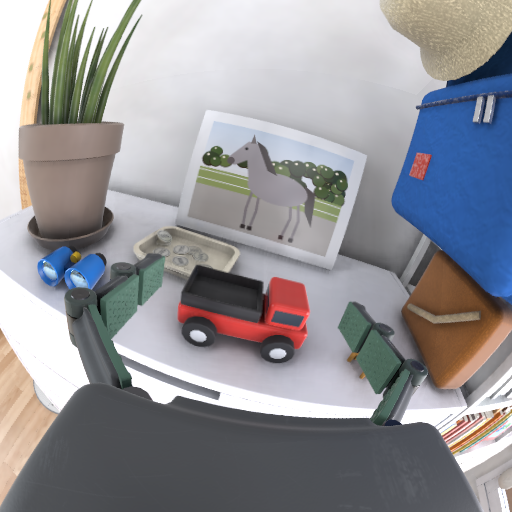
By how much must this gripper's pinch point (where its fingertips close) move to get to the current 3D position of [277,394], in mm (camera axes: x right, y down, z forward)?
(18, 94, 17)

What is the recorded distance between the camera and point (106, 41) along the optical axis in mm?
341

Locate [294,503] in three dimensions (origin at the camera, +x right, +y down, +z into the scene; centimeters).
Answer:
(0.6, 3.9, 2.3)

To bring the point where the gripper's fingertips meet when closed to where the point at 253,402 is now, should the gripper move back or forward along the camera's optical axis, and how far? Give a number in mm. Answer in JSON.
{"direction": "forward", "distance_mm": 25}

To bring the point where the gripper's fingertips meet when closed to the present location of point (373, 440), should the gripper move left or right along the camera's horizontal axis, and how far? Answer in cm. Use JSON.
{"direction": "right", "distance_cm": 2.5}

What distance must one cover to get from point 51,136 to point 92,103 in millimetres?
64

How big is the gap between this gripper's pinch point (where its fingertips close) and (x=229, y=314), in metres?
0.049

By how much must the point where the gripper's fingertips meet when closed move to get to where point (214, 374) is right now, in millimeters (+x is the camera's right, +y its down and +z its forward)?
(-37, 75, 21)

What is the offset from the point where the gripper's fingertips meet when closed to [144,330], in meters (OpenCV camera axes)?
(-0.109, 0.044, 0.039)

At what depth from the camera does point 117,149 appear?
10.69 inches

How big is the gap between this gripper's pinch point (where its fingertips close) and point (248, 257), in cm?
22.1

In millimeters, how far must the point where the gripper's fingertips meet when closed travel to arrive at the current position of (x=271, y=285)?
60

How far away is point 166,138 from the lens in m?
0.457

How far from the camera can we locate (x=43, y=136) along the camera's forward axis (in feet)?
0.556

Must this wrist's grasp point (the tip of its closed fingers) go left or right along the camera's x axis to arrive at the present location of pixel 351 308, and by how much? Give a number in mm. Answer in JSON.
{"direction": "right", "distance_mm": 69}

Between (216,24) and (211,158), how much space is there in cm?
32.1

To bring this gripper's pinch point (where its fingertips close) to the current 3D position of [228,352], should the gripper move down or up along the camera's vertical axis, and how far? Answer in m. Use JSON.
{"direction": "down", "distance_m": 0.064}

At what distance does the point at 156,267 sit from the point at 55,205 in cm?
22.6

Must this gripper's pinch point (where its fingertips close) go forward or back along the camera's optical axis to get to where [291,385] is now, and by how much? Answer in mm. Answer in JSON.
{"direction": "forward", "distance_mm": 28}

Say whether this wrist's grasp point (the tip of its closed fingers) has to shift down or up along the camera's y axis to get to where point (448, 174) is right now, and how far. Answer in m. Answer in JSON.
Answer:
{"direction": "up", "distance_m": 0.106}
